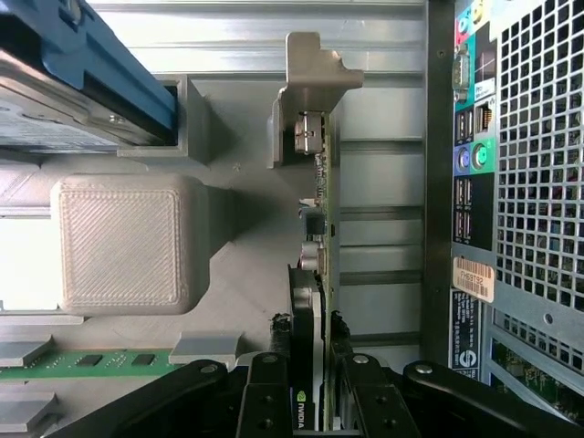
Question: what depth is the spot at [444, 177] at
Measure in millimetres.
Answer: 200 mm

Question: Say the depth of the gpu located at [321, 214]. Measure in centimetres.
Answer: 14.1 cm

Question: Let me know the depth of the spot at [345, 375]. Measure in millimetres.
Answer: 99 mm

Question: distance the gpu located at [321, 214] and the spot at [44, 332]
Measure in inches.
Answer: 7.1 in

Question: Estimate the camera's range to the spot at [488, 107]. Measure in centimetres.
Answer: 16.6 cm

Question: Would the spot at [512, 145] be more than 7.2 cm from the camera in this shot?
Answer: Yes

